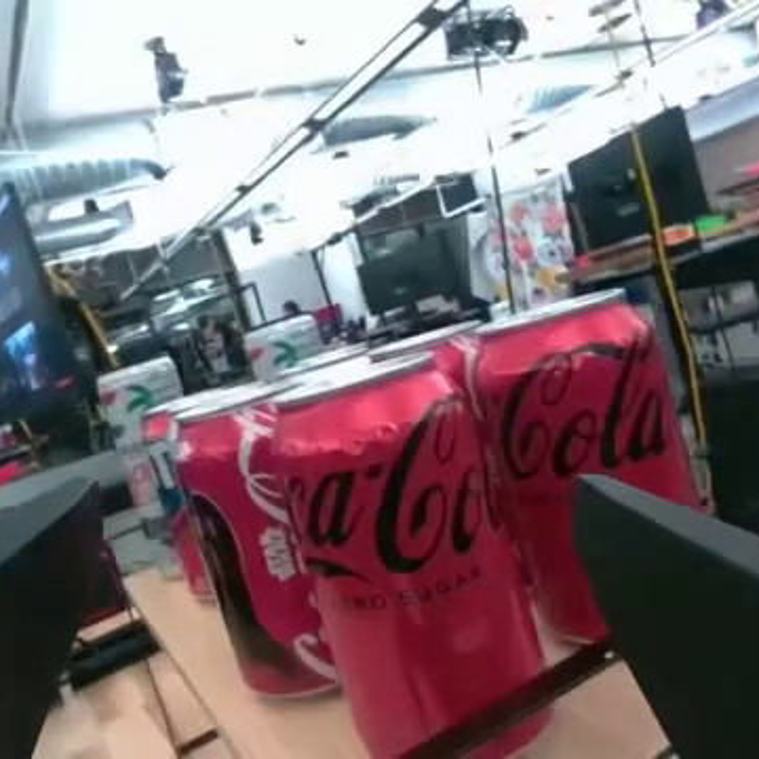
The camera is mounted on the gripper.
What forward distance along the approach axis separates the fingertips from the red cola can at 226,456?
A) 14.1 cm
B) 6.9 cm
A) 14.1 cm

Measure the sideways offset of the red cola can at 226,456 from the jaws.
A) right: 3.2 cm
B) left: 3.2 cm
B) left: 3.2 cm

